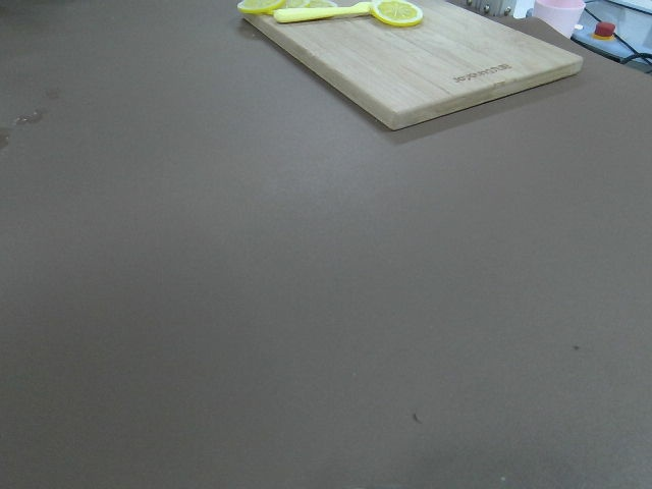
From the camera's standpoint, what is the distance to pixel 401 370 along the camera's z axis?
0.231 meters

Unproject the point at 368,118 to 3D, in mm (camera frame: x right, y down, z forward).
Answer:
(36, -109, 414)

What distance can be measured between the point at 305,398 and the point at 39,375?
0.422 ft

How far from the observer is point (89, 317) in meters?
0.252

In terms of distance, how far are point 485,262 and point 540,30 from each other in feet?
1.345

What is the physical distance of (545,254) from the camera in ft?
0.958

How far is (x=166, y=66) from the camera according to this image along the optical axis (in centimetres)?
48.9

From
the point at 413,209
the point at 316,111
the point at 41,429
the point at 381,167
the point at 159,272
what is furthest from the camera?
the point at 316,111

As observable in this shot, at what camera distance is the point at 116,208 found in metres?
0.319

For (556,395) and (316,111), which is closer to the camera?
(556,395)

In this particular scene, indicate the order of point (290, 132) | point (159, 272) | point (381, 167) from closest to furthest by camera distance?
1. point (159, 272)
2. point (381, 167)
3. point (290, 132)

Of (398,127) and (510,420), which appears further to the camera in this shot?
(398,127)

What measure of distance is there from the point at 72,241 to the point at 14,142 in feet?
0.492

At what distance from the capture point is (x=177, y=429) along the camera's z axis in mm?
208

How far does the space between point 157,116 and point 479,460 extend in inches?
14.27

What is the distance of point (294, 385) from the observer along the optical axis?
0.224 m

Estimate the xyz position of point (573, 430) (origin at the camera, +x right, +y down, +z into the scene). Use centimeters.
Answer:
(11.0, 8.4, 21.0)

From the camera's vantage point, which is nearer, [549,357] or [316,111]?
[549,357]

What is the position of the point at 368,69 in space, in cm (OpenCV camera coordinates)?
(3.9, -16.5, 44.8)

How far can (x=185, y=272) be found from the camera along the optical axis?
0.276 metres

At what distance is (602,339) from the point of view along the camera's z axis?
24.6 centimetres

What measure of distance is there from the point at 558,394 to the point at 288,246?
0.167 m

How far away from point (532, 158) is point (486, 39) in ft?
0.683
